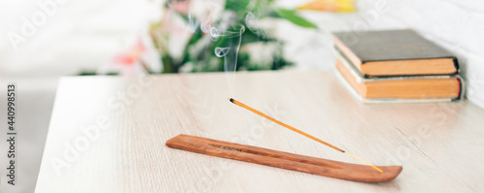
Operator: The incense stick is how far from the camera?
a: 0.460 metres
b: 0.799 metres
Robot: b
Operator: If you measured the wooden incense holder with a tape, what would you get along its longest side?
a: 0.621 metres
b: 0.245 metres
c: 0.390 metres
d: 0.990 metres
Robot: b
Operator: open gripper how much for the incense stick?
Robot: 0.003 metres
